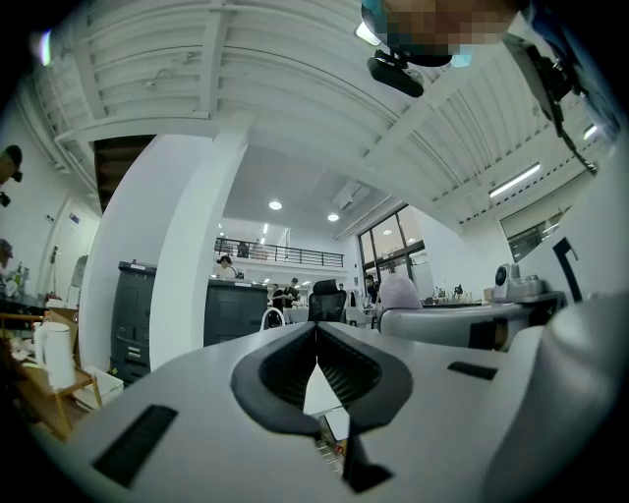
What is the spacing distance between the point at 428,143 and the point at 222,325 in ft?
9.516

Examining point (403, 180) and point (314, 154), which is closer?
point (314, 154)

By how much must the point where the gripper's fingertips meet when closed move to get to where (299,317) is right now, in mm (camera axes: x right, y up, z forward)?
(-362, -1454, 3067)

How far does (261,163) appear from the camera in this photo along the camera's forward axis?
4151mm

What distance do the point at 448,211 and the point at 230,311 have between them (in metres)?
3.978

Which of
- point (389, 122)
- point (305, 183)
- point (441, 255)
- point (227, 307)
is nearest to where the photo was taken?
point (227, 307)

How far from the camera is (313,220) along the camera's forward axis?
6.936m

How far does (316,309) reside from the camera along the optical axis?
1646mm

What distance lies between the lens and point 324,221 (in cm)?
700.3

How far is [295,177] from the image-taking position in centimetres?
475.0

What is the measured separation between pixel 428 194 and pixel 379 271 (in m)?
4.556

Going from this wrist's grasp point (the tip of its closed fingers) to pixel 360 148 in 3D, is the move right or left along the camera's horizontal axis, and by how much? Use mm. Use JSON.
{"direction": "right", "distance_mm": 561}

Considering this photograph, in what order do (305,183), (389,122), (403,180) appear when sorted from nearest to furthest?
1. (389,122)
2. (403,180)
3. (305,183)

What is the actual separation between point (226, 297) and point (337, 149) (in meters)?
1.805

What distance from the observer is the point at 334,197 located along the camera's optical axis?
18.654 feet

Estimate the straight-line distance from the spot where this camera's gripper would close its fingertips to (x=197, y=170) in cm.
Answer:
113.2

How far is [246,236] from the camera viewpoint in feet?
20.467

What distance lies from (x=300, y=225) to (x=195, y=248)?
6673 mm

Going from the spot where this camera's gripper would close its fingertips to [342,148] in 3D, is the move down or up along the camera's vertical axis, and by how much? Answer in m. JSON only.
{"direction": "up", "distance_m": 1.230}

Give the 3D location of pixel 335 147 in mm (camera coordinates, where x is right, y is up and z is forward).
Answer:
(230, 1156, 1446)

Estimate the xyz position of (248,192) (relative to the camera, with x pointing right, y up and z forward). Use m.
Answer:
(-2.541, 2.267, 5.147)

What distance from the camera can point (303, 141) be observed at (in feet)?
4.251

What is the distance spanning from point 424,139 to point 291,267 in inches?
245.07

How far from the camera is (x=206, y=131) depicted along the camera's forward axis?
0.985m

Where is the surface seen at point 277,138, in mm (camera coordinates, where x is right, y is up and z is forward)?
(-369, 1127, 1237)

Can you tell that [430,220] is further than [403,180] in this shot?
Yes

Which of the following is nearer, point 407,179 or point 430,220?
point 407,179
